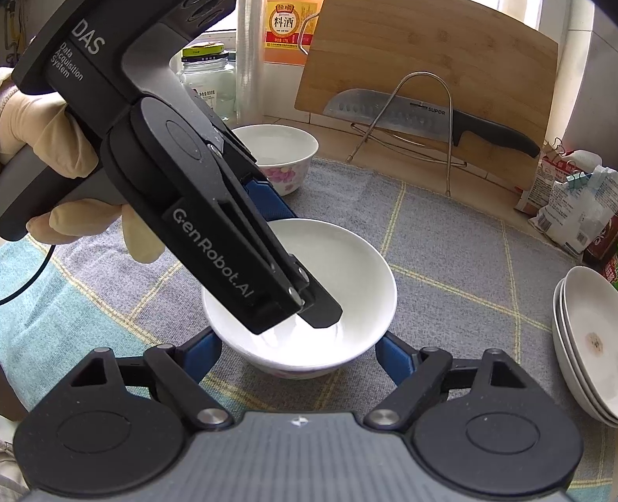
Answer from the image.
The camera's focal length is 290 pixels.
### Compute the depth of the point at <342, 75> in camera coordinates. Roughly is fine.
343 millimeters.

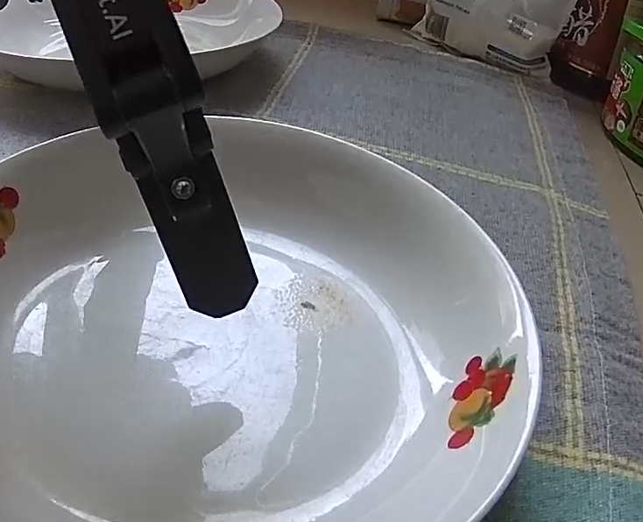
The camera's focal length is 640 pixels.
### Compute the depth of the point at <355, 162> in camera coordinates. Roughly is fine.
201 millimeters.

